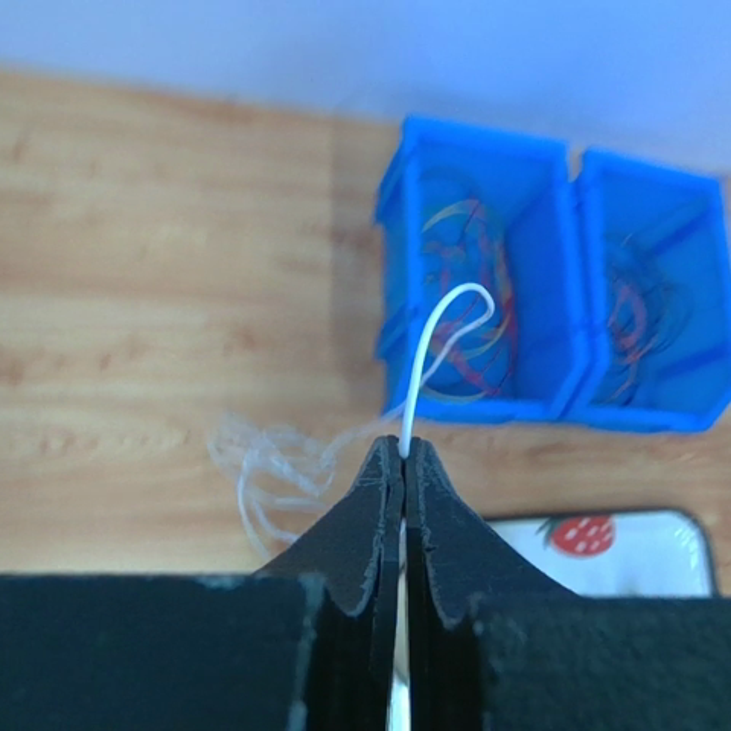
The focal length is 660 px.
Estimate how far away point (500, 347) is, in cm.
63.1
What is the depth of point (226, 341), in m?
0.561
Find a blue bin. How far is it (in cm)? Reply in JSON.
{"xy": [482, 174], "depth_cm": 60.6}
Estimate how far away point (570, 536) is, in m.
0.603
